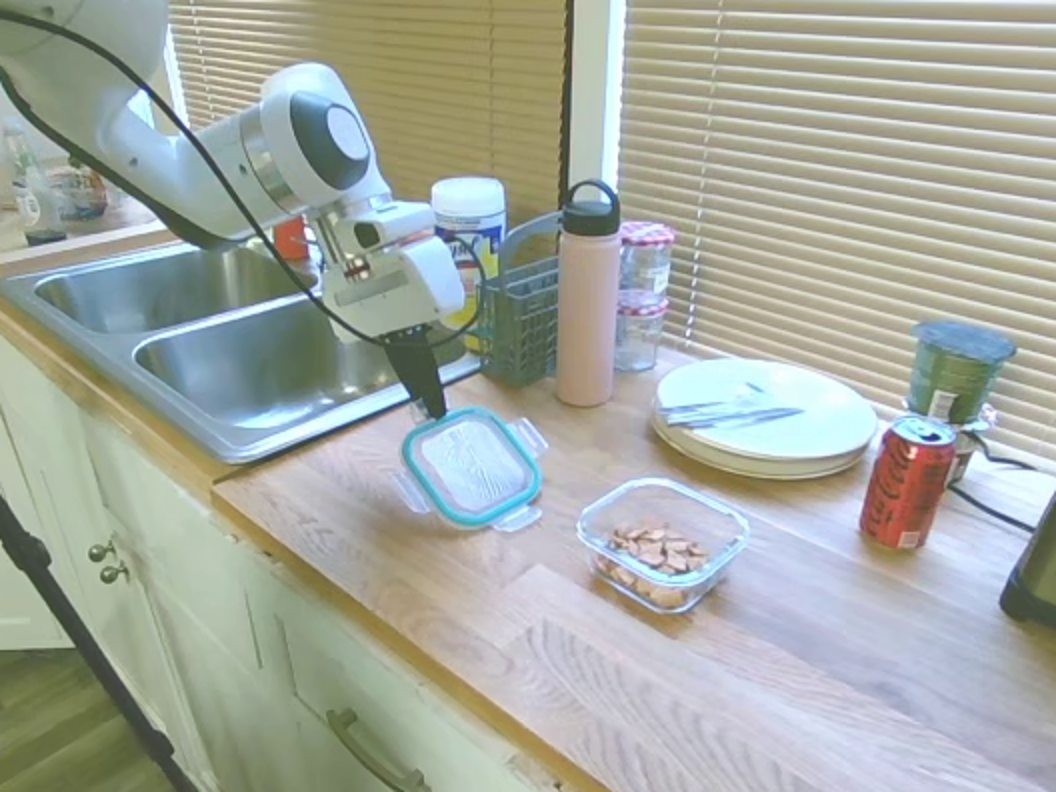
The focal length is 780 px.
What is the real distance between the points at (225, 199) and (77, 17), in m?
0.238
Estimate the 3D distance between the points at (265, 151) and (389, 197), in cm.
14.5
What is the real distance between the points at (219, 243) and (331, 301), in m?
0.168
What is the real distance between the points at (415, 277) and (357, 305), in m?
0.128
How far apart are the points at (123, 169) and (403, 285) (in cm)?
24.7
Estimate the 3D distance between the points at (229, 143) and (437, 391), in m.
0.302
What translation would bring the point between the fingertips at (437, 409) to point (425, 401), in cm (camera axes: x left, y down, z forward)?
1.1, -0.8, -1.1
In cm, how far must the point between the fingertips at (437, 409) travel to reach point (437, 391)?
2.2
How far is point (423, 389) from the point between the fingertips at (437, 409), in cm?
3.0
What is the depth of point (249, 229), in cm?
68.2
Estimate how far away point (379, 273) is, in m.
0.760
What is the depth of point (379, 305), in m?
0.781
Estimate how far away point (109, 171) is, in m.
0.580
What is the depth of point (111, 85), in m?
0.466
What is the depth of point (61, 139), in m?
0.531
